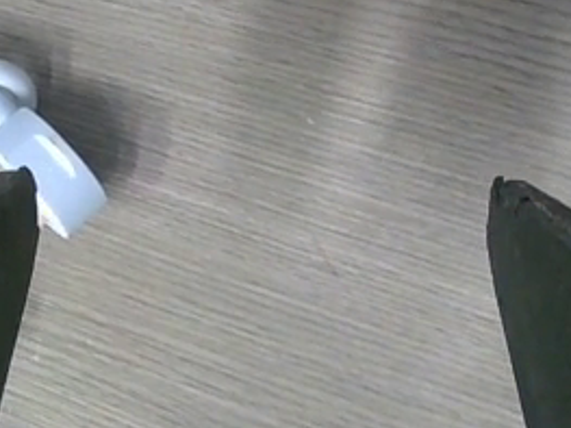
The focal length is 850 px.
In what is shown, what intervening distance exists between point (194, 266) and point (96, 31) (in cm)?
7.5

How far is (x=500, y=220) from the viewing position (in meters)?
0.14

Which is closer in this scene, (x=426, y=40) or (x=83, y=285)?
(x=426, y=40)

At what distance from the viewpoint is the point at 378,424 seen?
259mm

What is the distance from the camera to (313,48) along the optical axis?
225 mm

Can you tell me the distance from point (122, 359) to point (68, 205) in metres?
0.07

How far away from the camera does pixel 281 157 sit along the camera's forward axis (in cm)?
23.8

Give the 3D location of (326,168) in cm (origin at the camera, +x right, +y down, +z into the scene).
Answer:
(1.1, -1.3, 23.5)

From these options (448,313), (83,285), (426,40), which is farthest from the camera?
(83,285)

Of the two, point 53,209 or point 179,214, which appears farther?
point 179,214

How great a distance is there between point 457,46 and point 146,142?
93 mm

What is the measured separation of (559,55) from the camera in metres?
0.21

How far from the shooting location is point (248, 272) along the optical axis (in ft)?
0.83

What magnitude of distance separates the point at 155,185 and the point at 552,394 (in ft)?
0.51

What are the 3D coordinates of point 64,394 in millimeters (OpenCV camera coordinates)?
(-73, 58, 288)

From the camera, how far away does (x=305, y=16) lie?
0.22m

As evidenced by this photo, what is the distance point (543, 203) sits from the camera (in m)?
0.13

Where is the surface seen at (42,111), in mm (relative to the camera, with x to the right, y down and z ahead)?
(-74, -31, 254)

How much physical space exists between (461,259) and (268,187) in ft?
0.18

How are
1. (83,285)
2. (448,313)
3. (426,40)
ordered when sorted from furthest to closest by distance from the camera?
(83,285), (448,313), (426,40)

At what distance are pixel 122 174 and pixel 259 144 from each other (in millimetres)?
45

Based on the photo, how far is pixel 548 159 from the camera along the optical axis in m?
0.22

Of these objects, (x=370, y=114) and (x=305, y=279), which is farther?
(x=305, y=279)
